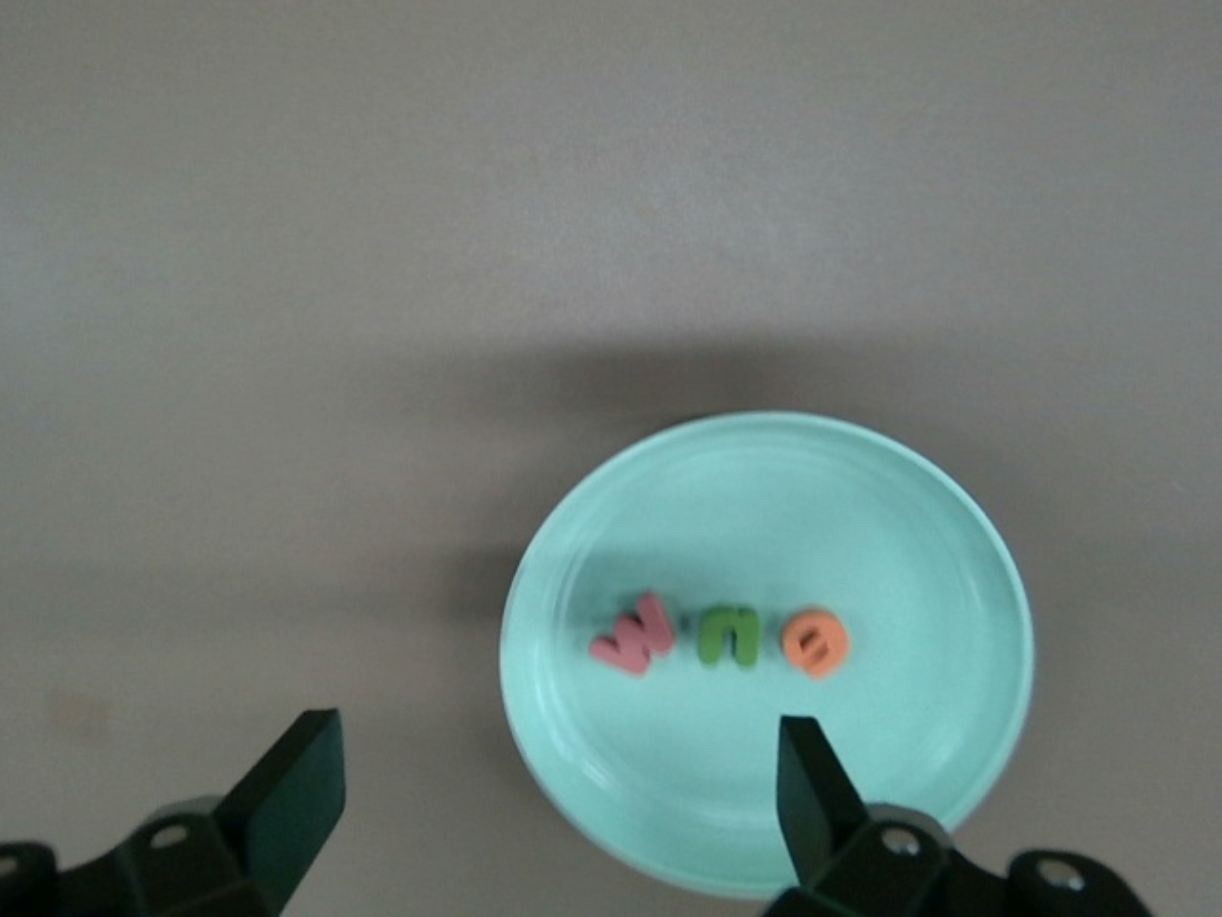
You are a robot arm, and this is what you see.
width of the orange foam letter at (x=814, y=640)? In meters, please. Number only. 0.028
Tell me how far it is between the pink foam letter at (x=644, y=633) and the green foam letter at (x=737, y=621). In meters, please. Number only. 0.037
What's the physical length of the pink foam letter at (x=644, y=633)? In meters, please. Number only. 0.031
